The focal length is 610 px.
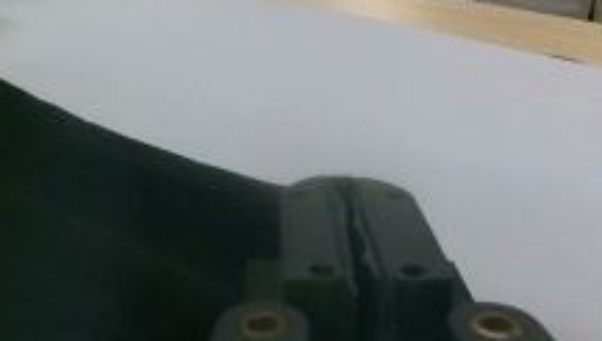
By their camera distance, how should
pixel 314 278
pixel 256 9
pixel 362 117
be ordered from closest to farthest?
1. pixel 314 278
2. pixel 362 117
3. pixel 256 9

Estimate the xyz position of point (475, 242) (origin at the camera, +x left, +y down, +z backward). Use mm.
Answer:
(-69, 29, -239)

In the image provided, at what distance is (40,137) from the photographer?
0.169 m

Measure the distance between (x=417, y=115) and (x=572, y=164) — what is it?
0.077 metres

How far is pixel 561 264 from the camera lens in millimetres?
227

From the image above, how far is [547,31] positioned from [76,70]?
0.311m

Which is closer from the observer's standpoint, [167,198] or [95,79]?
[167,198]

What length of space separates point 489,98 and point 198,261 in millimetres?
209

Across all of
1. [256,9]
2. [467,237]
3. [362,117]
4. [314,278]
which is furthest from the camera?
[256,9]

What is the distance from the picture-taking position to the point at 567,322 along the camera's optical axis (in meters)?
0.206

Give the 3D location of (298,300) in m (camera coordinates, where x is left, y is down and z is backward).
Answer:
(0.000, 0.017, -0.078)

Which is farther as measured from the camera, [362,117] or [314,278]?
[362,117]

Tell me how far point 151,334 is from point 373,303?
11.1 cm

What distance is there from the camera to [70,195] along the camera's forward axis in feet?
0.556

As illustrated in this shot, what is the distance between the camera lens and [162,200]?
0.540ft

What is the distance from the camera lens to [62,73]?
0.365m

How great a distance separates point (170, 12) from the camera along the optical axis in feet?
1.404

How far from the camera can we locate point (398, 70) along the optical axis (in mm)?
347

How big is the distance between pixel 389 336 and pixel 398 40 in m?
0.322

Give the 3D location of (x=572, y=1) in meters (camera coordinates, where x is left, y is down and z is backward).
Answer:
(-0.603, -0.375, -1.361)

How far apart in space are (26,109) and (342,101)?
187mm

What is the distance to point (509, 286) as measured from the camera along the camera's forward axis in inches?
8.69

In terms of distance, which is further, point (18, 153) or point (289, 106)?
point (289, 106)
